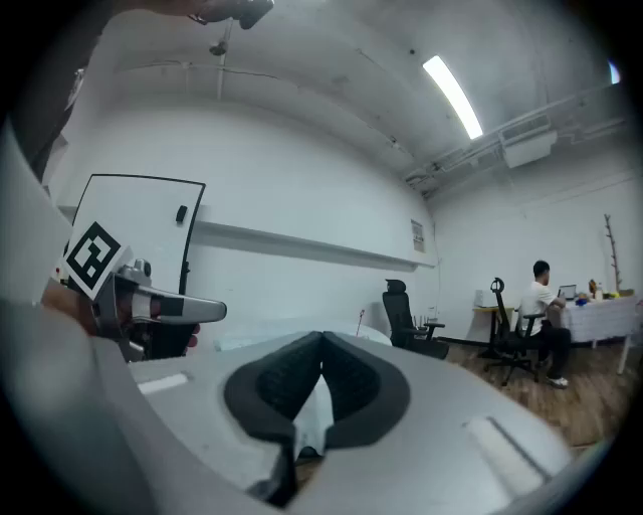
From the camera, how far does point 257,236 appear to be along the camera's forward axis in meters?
1.318

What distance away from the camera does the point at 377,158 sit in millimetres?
2103

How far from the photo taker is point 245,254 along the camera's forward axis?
1247 mm

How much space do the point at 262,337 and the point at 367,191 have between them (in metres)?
2.007

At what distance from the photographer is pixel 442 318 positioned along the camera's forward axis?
2.325 m

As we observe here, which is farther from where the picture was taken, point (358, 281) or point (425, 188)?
point (425, 188)

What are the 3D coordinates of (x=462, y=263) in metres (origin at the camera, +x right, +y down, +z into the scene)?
(2.534, 0.126, 2.173)

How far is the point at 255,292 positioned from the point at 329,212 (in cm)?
105.3

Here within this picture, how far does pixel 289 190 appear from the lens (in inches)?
54.00

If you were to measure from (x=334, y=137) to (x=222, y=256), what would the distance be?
2089mm

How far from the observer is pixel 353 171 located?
6.134ft

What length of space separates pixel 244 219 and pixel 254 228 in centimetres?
11.2

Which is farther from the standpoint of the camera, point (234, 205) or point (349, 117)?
point (349, 117)

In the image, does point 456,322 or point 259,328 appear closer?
point 259,328

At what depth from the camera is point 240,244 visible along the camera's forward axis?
1.237 meters

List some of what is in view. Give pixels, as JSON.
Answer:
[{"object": "stick", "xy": [362, 319]}]

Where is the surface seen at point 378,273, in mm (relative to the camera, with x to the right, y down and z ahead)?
(763, 234, 2008)

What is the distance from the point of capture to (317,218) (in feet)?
4.833
